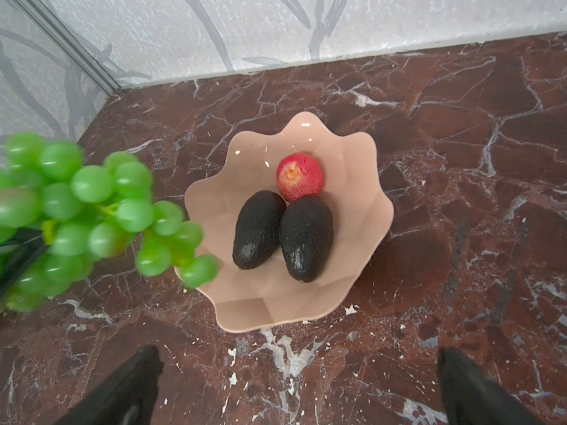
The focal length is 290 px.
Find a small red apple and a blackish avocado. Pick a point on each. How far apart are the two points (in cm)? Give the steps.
Small red apple: pixel (300, 179), depth ≈ 33.6 cm
Blackish avocado: pixel (306, 229), depth ≈ 29.8 cm
Offset across the image ≈ 5.0 cm
Depth offset = 33.6 − 29.8 = 3.8 cm
Distance = √(offset across the image² + depth offset²) = √(5.0² + 3.8²) = 6.3 cm
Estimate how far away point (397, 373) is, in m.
0.264
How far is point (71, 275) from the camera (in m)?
0.178
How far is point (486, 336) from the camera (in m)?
0.256
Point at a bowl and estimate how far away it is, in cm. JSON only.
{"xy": [258, 298], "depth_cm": 31.3}
